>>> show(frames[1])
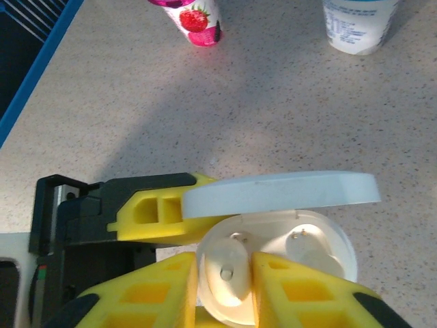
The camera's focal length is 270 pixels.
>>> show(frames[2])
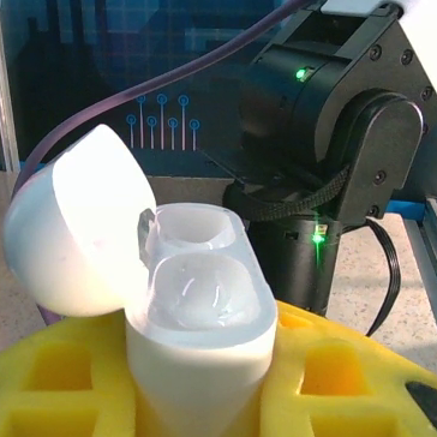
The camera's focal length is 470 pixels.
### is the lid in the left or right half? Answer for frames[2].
left

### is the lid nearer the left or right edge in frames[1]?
right

